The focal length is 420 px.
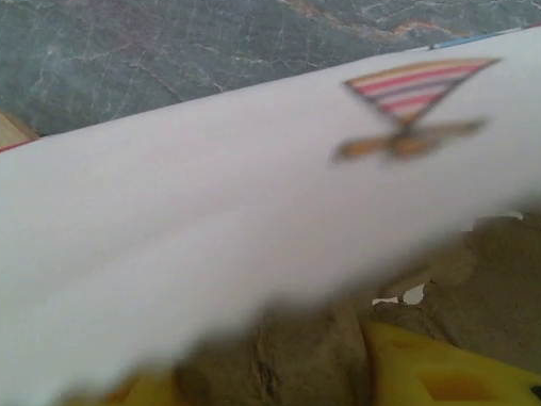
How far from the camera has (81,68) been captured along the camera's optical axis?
301 mm

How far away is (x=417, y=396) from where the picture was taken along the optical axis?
62 mm

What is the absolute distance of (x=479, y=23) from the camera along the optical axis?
0.298 m

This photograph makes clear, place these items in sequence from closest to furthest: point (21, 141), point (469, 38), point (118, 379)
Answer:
point (118, 379) < point (21, 141) < point (469, 38)

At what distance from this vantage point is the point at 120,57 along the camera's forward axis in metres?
0.301

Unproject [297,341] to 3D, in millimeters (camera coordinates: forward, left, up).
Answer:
(77, -5, -25)

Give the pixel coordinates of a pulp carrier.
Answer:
(529,285)

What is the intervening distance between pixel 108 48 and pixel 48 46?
4.4cm

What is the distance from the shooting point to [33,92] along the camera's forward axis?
302 millimetres

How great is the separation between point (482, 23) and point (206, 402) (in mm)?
325

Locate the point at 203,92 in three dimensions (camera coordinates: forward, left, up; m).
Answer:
(0.300, 0.048, 0.081)

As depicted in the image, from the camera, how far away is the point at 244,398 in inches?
2.94

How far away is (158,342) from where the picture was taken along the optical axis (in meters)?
0.080

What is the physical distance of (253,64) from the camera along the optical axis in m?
0.300

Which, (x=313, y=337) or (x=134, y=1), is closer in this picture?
(x=313, y=337)

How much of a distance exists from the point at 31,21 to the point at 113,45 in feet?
0.209

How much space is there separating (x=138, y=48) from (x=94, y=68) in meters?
0.036

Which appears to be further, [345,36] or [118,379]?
[345,36]
